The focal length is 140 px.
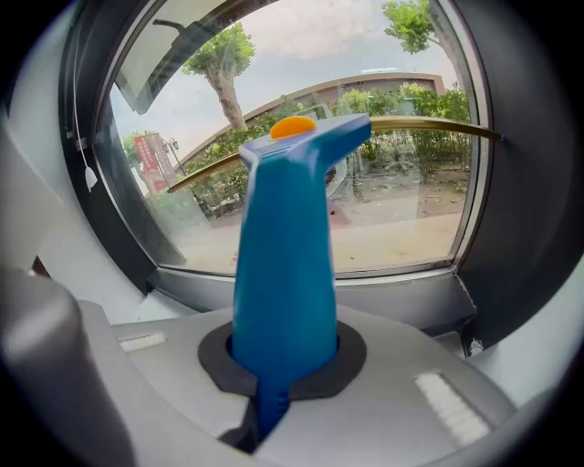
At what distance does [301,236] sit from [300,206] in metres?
0.013

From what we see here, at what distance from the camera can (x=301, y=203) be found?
5.7cm

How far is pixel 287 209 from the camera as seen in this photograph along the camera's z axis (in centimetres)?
5.5

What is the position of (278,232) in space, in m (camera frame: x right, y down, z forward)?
(-0.005, 0.001, 0.053)

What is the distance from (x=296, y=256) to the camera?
51 millimetres

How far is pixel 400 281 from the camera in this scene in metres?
0.155

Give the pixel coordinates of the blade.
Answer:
(411, 124)

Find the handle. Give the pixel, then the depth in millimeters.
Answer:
(283, 246), 52 millimeters

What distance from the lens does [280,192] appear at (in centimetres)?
5.7

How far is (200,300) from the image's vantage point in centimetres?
26.2

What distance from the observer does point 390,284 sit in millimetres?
160

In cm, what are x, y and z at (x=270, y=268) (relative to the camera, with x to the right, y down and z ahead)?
(-0.7, 1.5, 5.0)

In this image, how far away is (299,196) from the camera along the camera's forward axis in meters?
0.057
